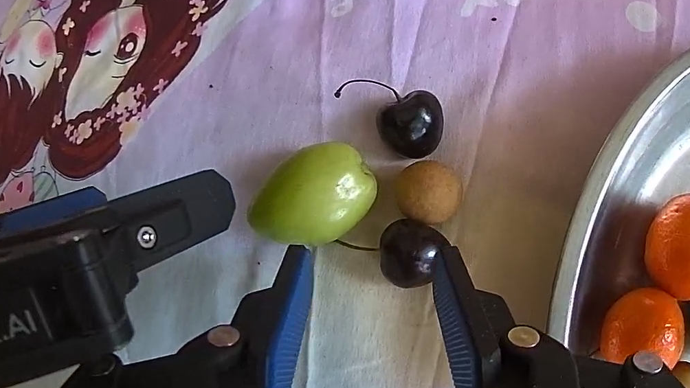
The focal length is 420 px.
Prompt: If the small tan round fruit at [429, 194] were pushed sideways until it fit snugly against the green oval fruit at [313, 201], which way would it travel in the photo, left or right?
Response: Left

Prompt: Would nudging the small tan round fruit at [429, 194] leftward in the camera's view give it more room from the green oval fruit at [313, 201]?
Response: No

